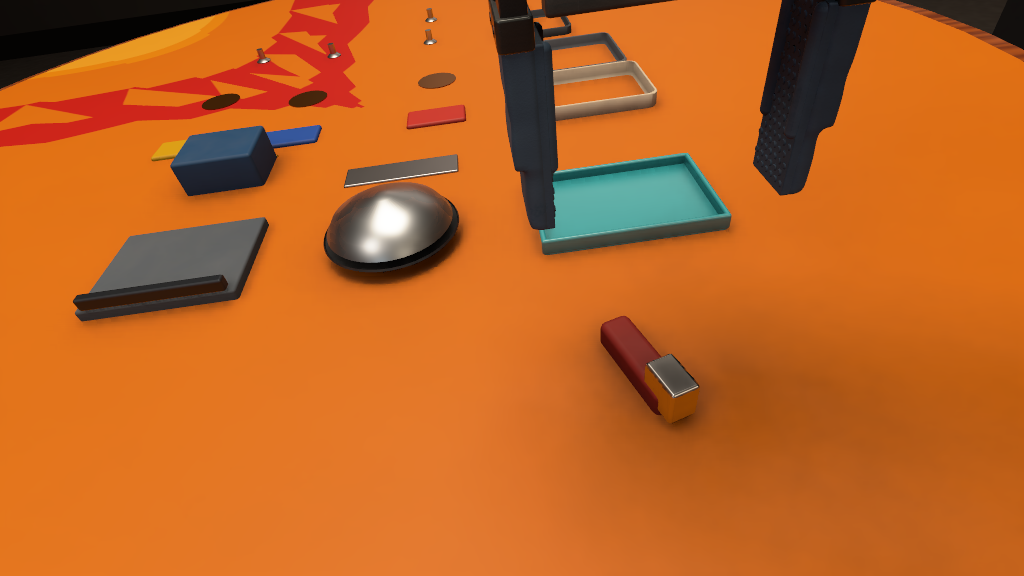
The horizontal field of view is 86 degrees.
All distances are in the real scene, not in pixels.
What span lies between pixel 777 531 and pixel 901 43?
0.582 metres

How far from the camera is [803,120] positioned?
8.19 inches

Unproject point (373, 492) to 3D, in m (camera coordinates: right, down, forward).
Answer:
(-0.065, 0.096, 0.259)

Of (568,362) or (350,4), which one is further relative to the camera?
(350,4)

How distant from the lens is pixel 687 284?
34.2cm

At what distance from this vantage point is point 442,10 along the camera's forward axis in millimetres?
847

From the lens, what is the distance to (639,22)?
2.335 feet

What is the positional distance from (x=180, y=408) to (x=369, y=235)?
0.490ft

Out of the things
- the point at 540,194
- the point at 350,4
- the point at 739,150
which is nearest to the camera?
the point at 540,194

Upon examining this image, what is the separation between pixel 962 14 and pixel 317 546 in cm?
339.7

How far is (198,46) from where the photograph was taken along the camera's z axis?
0.840 m

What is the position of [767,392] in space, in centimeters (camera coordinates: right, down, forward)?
(12.9, 5.3, 27.8)

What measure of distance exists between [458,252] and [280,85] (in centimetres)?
44.0

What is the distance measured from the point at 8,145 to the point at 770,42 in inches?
34.18

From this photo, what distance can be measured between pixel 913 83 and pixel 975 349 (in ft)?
1.118

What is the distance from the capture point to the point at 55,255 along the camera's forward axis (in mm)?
442

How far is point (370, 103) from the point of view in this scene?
0.606m

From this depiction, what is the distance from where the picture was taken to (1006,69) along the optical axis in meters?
0.510

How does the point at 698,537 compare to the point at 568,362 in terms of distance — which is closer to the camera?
the point at 698,537

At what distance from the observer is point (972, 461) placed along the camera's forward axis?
241mm

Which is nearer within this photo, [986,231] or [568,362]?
[568,362]

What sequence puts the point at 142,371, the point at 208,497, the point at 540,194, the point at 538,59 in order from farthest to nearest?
the point at 142,371 > the point at 208,497 > the point at 540,194 > the point at 538,59

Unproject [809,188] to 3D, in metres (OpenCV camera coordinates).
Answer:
(0.218, -0.073, 0.403)
